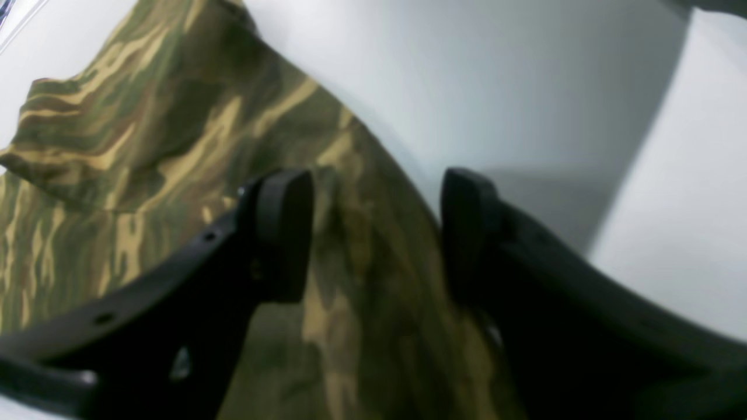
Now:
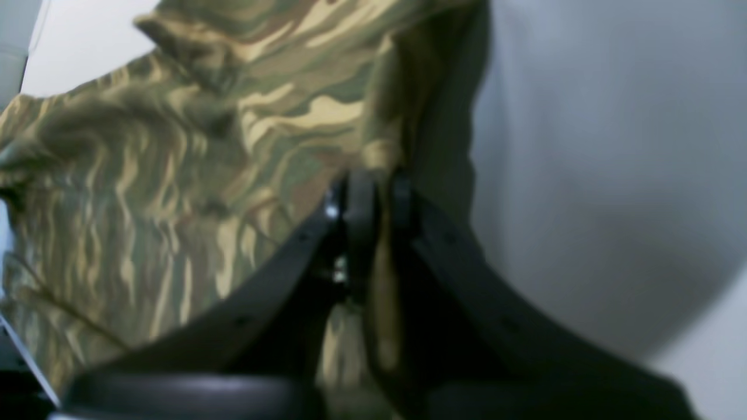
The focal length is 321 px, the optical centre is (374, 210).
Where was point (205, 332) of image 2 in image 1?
on the gripper
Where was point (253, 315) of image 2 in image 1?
on the gripper
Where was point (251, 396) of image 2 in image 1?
on the gripper
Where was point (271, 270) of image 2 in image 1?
on the gripper
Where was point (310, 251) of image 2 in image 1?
on the gripper
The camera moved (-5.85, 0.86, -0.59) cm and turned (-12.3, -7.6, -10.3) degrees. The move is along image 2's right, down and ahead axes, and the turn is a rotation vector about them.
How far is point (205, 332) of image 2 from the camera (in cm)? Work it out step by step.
Same point in image 1: it moves with the camera, so can't triangulate
Depth ≈ 5.5 cm
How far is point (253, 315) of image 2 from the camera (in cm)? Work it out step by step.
Same point in image 1: it moves with the camera, so can't triangulate
Depth ≈ 6.0 cm
